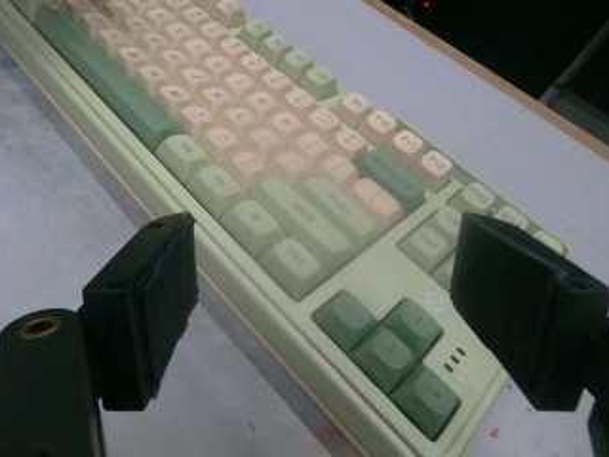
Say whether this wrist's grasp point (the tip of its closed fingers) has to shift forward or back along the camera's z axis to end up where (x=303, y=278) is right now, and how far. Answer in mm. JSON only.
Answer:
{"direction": "forward", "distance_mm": 42}

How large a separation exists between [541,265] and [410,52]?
1.275 feet

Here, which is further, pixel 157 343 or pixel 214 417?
pixel 214 417

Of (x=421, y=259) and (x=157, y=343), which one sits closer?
(x=157, y=343)

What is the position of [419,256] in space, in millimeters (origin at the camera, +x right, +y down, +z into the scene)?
(50, 12, 181)

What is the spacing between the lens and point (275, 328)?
0.15 m

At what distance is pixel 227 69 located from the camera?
0.749ft

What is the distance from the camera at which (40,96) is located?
215 millimetres

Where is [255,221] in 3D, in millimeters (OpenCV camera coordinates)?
(-19, -3, 164)

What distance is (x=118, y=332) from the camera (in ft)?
0.22

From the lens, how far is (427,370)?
14.4cm

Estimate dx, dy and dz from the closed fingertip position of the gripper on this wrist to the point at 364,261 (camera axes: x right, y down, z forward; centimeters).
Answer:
(2.0, 0.5, 6.2)

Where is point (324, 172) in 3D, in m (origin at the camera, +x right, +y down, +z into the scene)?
(0.009, -0.027, 0.199)

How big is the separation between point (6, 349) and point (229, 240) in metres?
0.10

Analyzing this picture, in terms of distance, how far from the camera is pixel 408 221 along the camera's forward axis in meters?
0.20

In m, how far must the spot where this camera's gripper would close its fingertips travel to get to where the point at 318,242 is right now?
0.05

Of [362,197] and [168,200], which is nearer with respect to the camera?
[168,200]

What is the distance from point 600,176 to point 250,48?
311mm

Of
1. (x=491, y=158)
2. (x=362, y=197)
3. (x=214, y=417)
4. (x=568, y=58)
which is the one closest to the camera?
(x=214, y=417)

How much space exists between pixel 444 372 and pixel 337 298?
4.7 centimetres

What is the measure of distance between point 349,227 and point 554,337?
0.356 ft

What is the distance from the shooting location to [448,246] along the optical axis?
0.19 m

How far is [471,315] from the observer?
0.319 ft

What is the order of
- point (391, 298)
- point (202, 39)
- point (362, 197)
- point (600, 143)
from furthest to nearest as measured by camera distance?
point (600, 143), point (202, 39), point (362, 197), point (391, 298)

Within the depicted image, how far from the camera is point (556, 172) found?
33.9 cm

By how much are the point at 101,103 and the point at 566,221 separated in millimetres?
303

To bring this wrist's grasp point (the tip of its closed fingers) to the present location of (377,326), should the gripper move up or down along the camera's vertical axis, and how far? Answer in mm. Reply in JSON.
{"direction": "down", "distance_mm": 28}
